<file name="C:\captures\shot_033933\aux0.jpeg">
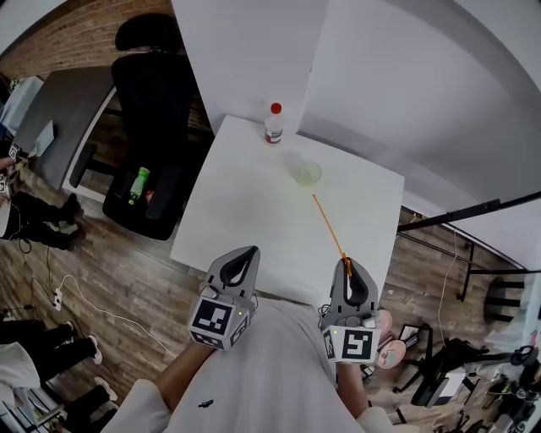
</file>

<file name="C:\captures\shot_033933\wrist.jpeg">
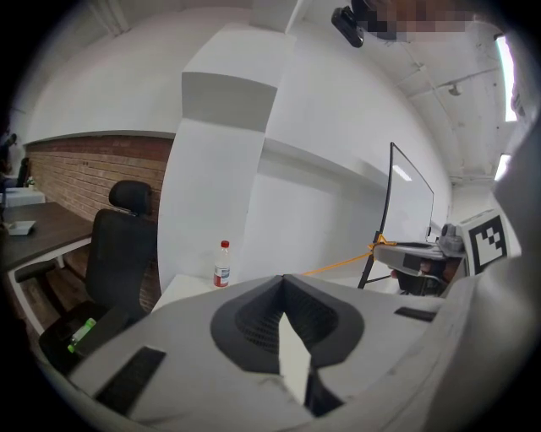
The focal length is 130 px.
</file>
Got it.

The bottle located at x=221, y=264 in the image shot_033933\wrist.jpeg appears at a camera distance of 435mm.
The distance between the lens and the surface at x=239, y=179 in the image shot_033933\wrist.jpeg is 495mm.
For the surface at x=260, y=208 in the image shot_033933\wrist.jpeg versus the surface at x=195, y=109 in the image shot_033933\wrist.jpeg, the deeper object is the surface at x=260, y=208 in the image shot_033933\wrist.jpeg.
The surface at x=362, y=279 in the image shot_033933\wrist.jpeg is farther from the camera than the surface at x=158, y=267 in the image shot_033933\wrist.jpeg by 131mm.
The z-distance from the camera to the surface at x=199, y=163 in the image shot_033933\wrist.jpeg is 450mm.
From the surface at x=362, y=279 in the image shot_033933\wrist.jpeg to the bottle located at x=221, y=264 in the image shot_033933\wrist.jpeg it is 721mm.
